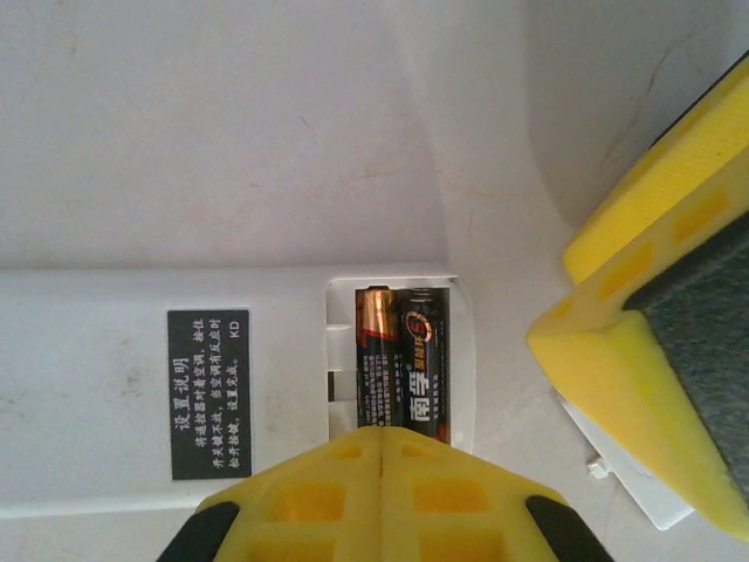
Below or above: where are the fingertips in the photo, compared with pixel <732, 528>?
In the photo, the fingertips are above pixel <732, 528>.
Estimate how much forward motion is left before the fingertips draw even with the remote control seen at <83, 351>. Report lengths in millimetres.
In the pointing direction, the distance still to close between the jaws and the remote control seen at <83, 351> is 12 millimetres.
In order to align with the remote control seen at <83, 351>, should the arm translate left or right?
Aligning the TCP with the remote control seen at <83, 351> requires a shift to the left.
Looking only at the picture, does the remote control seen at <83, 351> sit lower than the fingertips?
No.
